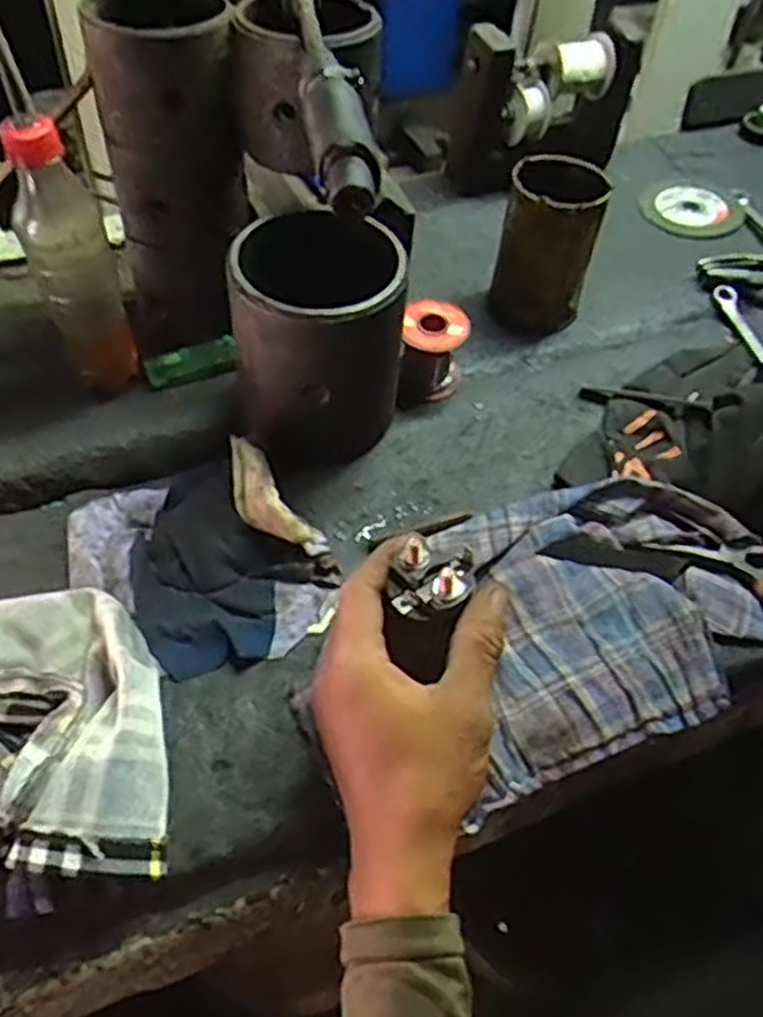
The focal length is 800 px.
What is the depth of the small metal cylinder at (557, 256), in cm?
62.9
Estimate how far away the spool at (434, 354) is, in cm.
58.8
